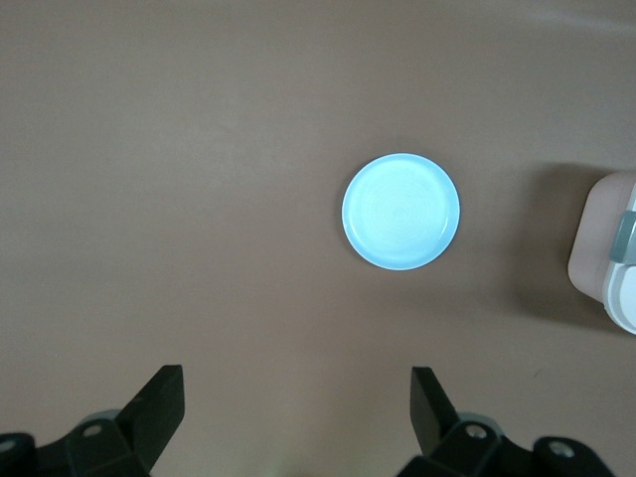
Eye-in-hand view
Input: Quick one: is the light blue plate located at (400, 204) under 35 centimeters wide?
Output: yep
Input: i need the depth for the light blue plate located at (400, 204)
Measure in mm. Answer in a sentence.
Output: The camera is separated from the light blue plate located at (400, 204) by 625 millimeters.
